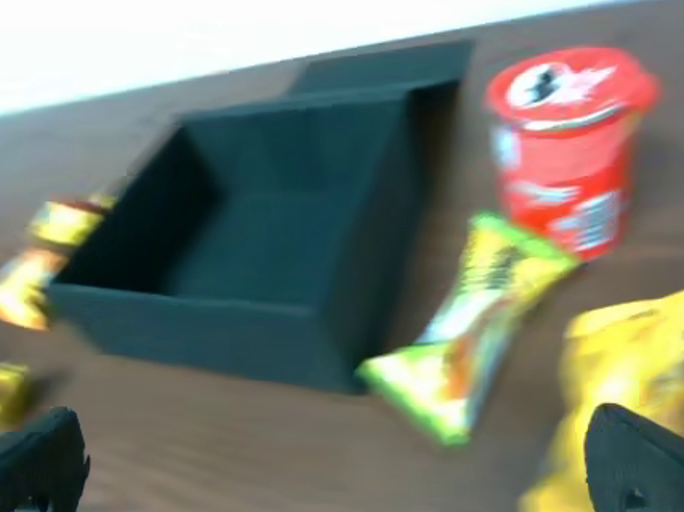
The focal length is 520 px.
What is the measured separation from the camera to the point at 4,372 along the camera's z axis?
0.362 m

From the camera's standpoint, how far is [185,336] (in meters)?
0.298

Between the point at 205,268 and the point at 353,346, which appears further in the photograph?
the point at 205,268

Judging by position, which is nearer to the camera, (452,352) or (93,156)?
(452,352)

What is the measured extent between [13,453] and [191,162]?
374 mm

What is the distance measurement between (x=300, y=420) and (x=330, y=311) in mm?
82

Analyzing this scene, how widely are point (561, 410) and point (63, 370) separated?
34.4 cm

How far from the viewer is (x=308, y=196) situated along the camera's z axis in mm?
435

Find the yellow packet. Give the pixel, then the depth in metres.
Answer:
(636, 378), 0.233 metres

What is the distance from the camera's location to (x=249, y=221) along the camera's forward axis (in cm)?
44.3

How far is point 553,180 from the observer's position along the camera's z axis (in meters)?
0.272

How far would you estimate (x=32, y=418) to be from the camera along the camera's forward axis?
36.0 centimetres

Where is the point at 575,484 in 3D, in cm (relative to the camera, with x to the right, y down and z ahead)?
(10.2, 9.9, 22.8)

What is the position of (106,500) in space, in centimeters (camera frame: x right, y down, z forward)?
(-13.7, 14.2, 29.5)

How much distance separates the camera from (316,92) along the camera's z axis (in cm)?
58.4

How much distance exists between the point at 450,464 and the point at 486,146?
0.259 metres

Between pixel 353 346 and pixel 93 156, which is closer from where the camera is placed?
pixel 353 346

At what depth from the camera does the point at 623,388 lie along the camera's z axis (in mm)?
233
